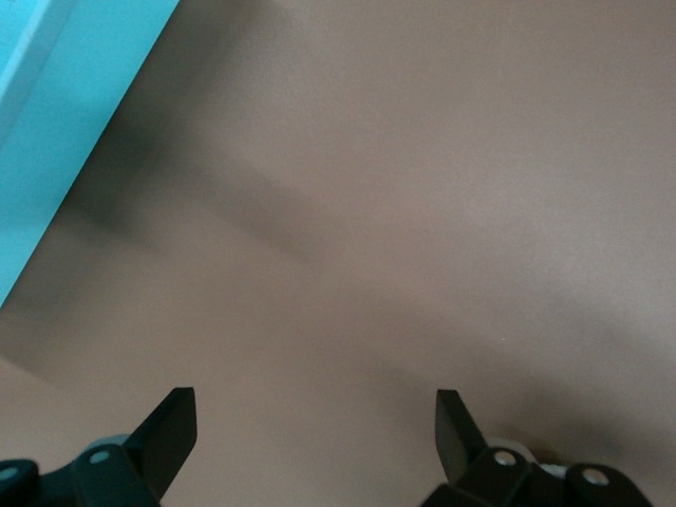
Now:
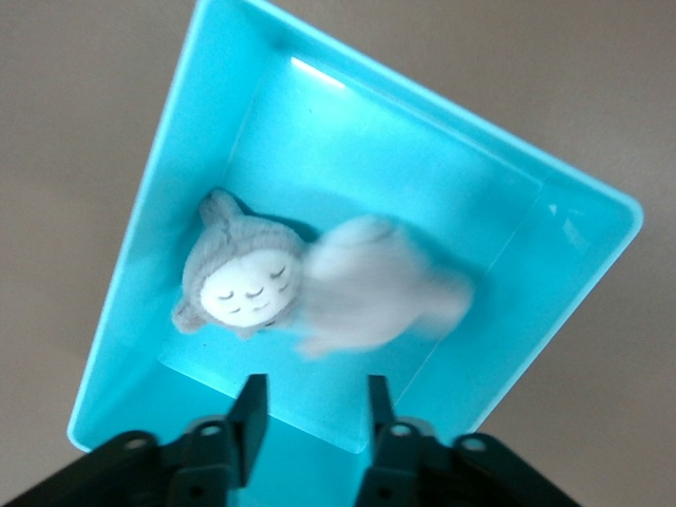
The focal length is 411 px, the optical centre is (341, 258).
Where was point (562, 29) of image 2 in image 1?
out of view
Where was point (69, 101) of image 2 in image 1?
out of view
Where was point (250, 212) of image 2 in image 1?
out of view
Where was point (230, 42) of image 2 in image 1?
out of view
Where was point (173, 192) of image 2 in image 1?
out of view
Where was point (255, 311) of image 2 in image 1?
out of view
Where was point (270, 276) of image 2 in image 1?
out of view
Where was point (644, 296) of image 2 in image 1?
[320, 141]
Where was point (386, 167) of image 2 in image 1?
out of view
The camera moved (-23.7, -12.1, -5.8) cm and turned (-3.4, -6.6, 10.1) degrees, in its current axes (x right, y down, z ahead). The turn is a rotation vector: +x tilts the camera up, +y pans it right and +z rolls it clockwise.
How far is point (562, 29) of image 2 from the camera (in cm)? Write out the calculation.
Match in image 1: out of view, so can't triangulate
Depth ≈ 26.3 cm
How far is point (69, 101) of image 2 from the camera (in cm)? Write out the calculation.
Match in image 1: out of view, so can't triangulate
Depth ≈ 30.9 cm
